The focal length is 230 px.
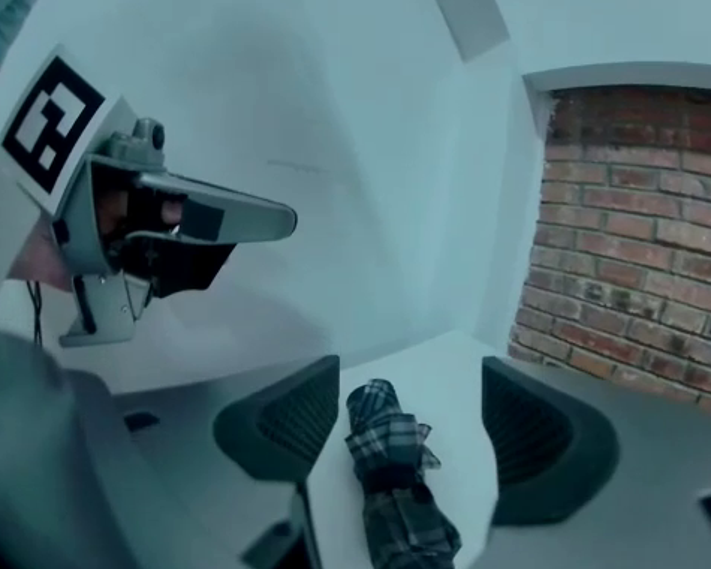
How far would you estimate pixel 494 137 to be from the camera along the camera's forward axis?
0.36 meters

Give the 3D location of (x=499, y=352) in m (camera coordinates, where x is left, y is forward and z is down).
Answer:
(-0.298, 0.416, 0.157)

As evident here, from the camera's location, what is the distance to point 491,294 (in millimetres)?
459

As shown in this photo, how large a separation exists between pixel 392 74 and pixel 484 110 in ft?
0.76

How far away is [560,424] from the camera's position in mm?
40

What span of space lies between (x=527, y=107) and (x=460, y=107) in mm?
176

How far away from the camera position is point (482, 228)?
1.389 feet

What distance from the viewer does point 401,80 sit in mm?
344

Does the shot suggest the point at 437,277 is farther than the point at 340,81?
Yes

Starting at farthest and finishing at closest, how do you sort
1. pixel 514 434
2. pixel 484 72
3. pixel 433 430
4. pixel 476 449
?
pixel 484 72 > pixel 433 430 > pixel 476 449 > pixel 514 434

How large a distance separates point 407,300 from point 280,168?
0.40 m

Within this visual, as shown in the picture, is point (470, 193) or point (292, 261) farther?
point (470, 193)

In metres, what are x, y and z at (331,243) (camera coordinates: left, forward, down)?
(0.044, 0.405, -0.073)

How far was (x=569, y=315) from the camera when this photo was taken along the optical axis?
0.41 metres

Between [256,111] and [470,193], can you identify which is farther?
[470,193]

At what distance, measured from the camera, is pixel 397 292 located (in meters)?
0.52

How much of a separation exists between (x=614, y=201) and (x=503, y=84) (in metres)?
0.39

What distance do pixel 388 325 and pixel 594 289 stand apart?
1.691ft

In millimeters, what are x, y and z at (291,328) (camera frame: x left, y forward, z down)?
(117, 419, 81)

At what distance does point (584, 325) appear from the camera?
37.7 cm

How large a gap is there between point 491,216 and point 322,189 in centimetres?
34.7

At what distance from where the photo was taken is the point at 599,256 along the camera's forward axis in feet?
1.09

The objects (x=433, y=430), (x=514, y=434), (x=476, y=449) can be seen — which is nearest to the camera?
(x=514, y=434)
